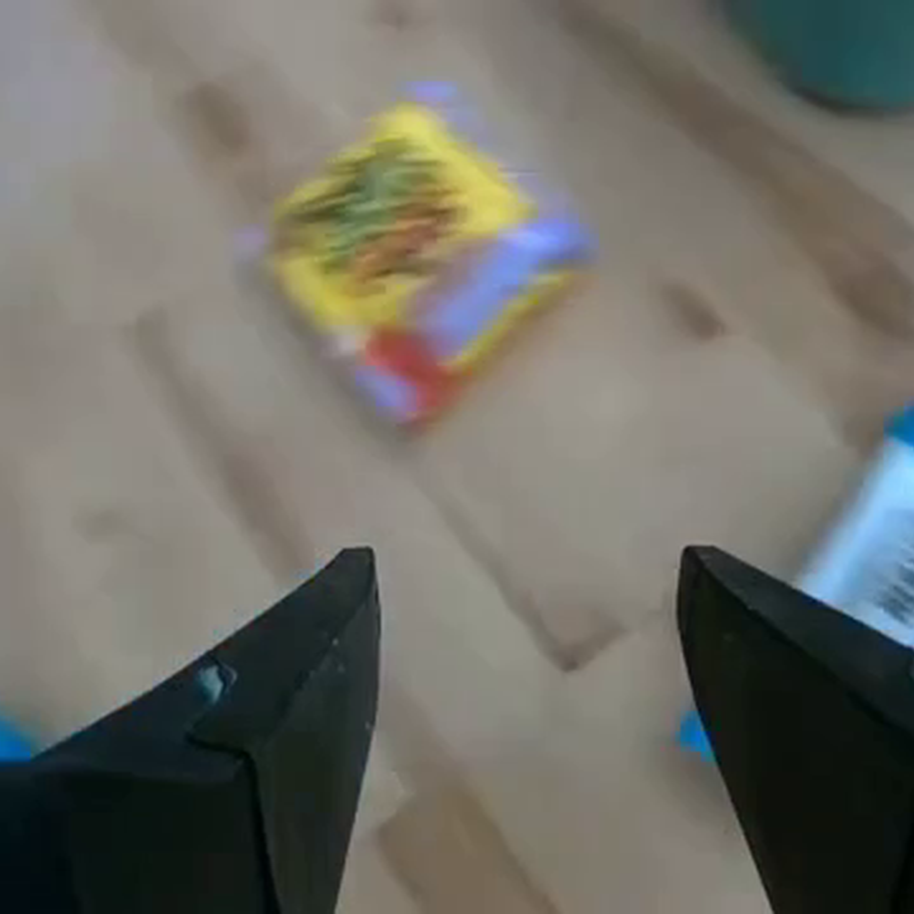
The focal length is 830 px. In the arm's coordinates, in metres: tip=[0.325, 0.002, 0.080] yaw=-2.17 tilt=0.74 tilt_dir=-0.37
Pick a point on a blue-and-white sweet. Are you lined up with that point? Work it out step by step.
Blue-and-white sweet: at (910, 547)
Spot straight below the gripper: (598, 664)
Gap right in the image ≈ 0.068 m
Gap up in the image ≈ 0.021 m
Image right, in the arm's axes = (cos(yaw), sin(yaw)) = (cos(-2.17), sin(-2.17)) = (-0.564, -0.826)
Image up, in the arm's axes = (-sin(yaw), cos(yaw)) = (0.826, -0.564)
Move = gap right · image right + gap up · image up = 0.068 · (-0.564, -0.826) + 0.021 · (0.826, -0.564) = (-0.021, -0.068) m
Target = tip + move = (0.325, 0.002) + (-0.021, -0.068) = (0.304, -0.066) m
Distance to move = √((-0.021)² + (-0.068)²) = 0.071 m
Lined up (within 0.02 m)? 0.071 ≥ 0.02, so no
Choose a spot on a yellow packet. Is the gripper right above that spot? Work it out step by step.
Yellow packet: at (415, 242)
Spot straight below the gripper: (598, 664)
Gap right in the image ≈ -0.041 m
Gap up in the image ≈ 0.106 m
Image right, in the arm's axes = (cos(yaw), sin(yaw)) = (cos(-2.17), sin(-2.17)) = (-0.564, -0.826)
Image up, in the arm's axes = (-sin(yaw), cos(yaw)) = (0.826, -0.564)
Move = gap right · image right + gap up · image up = -0.041 · (-0.564, -0.826) + 0.106 · (0.826, -0.564) = (0.111, -0.026) m
Target = tip + move = (0.325, 0.002) + (0.111, -0.026) = (0.436, -0.024) m
Distance to move = √(0.111² + (-0.026)²) = 0.114 m
Lined up (within 0.02 m)? 0.114 ≥ 0.02, so no
